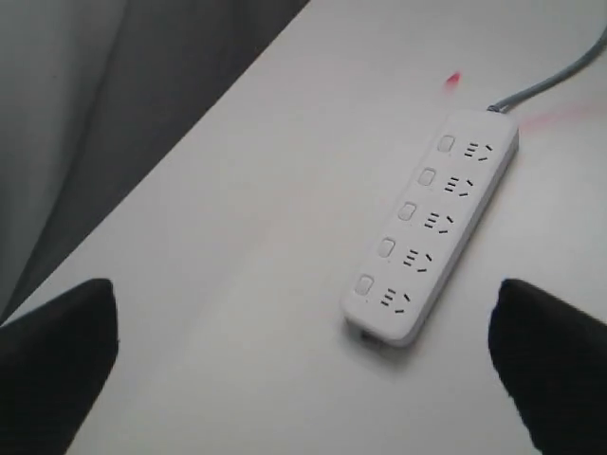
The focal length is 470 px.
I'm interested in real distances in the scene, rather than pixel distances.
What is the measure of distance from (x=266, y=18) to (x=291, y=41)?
0.36m

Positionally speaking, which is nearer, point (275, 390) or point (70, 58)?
point (275, 390)

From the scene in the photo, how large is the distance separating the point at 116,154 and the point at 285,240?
51.6cm

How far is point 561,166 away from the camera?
1.466 feet

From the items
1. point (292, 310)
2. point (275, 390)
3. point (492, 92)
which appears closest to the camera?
point (275, 390)

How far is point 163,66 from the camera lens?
0.89m

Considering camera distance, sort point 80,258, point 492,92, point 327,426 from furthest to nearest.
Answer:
point 80,258, point 492,92, point 327,426

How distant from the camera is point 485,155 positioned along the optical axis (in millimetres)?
447

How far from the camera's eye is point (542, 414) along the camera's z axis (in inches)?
3.30

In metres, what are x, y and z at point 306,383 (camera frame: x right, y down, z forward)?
(0.005, 0.162, 0.428)

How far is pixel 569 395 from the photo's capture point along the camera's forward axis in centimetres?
7.8

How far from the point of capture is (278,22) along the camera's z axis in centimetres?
105.2

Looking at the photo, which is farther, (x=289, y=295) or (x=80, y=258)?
(x=80, y=258)

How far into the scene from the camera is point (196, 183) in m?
0.62

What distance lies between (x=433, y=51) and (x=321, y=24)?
0.638ft

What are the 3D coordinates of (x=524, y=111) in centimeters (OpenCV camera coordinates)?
(23.4, -10.0, 49.3)

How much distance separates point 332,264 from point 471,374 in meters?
0.16

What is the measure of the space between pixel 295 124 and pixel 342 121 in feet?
0.22

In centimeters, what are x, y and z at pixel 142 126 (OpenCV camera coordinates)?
(-30.8, -15.5, 90.8)

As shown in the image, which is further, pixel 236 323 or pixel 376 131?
pixel 376 131

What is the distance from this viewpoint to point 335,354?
16.97 inches

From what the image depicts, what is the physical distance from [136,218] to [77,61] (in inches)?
12.84

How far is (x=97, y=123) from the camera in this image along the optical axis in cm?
83.8
